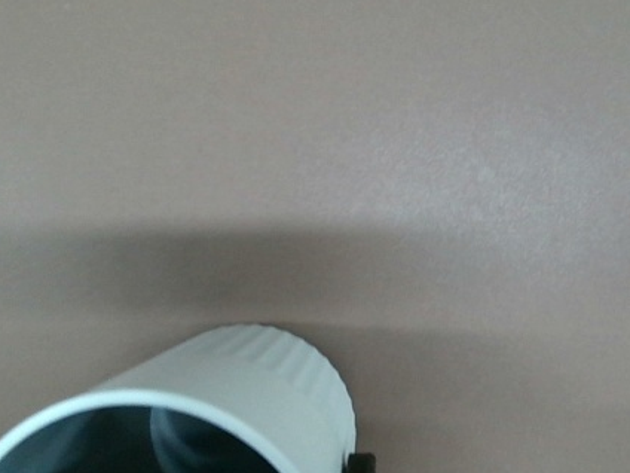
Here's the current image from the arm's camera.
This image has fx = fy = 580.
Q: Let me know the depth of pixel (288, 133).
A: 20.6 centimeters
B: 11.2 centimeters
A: A
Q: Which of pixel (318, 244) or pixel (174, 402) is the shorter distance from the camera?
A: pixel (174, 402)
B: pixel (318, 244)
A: A
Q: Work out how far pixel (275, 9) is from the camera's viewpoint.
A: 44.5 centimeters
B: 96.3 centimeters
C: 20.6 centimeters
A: C
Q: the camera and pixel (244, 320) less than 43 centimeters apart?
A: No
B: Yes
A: B
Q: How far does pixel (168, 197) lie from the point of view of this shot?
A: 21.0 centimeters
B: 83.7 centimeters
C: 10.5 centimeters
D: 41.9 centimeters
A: A
